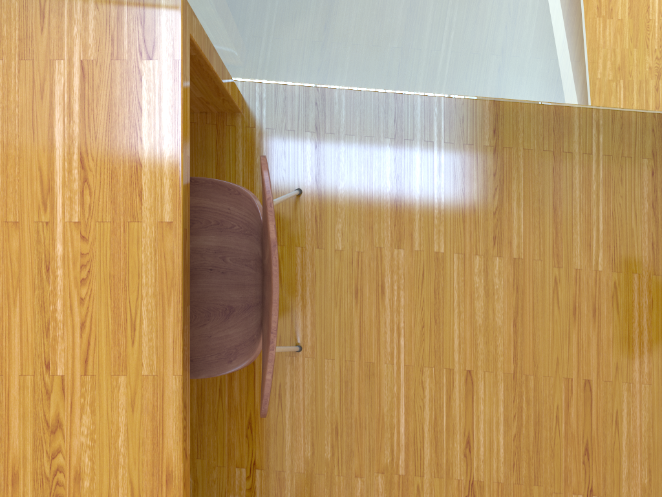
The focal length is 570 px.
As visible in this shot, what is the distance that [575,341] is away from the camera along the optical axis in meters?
1.50

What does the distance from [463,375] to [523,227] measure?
0.42 metres

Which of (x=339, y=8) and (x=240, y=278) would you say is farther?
(x=240, y=278)

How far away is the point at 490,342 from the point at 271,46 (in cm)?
91

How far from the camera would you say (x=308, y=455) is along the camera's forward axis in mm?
1505

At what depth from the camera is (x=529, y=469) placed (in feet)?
4.93

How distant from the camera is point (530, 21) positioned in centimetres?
99

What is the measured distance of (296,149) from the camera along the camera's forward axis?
150 centimetres

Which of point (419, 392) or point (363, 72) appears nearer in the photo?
point (363, 72)

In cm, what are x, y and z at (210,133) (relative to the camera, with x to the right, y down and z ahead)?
(-32, -30, 150)

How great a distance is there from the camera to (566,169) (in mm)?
1505

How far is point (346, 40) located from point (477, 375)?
902 millimetres

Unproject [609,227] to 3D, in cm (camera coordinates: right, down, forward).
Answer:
(73, -6, 150)

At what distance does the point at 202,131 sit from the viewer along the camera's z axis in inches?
59.2

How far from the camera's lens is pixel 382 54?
1.22 m

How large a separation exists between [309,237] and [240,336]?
447 mm

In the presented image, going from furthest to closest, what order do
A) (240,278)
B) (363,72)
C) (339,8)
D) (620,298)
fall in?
(620,298) → (363,72) → (240,278) → (339,8)

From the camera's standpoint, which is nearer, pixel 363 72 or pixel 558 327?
pixel 363 72

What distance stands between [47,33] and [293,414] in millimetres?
1040

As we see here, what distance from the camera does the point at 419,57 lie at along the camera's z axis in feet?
4.01

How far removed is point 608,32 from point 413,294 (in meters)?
0.75

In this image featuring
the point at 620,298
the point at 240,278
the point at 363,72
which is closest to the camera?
the point at 240,278

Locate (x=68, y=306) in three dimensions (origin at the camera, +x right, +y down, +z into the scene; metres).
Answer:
(-0.41, 0.09, 0.90)
